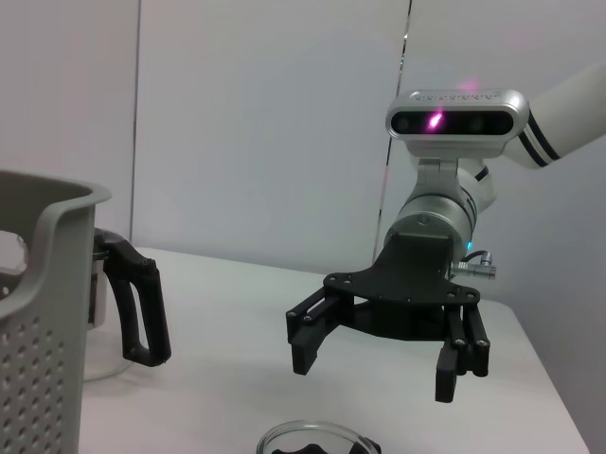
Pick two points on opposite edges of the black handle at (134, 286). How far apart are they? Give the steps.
True size ≈ 11.2 cm
Edges: (122, 238), (154, 366)
Size in pixels = √((154 - 122)² + (366 - 238)²) = 132 px
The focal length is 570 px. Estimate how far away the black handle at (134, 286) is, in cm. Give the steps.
Distance = focal length × true size / size in pixels = 570 × 11.2 / 132 = 48.4 cm
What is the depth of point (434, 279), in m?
0.362
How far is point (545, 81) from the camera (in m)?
0.791
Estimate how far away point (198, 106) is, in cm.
88.1
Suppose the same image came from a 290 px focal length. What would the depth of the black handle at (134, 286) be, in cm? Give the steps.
Distance = focal length × true size / size in pixels = 290 × 11.2 / 132 = 24.6 cm
